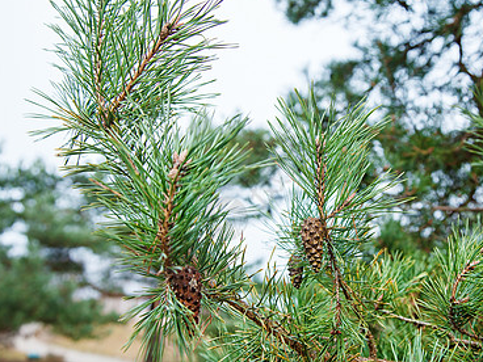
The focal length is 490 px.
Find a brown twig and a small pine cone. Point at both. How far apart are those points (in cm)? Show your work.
Brown twig: pixel (99, 55), depth ≈ 44.2 cm
Small pine cone: pixel (188, 289), depth ≈ 38.0 cm
Offset across the image ≈ 21.8 cm
Depth offset = 44.2 − 38.0 = 6.2 cm
Straight-line distance = √(offset across the image² + depth offset²) = √(21.8² + 6.2²) = 22.7 cm
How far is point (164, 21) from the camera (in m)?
0.457
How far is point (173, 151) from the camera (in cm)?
38.2
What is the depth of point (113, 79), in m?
0.444
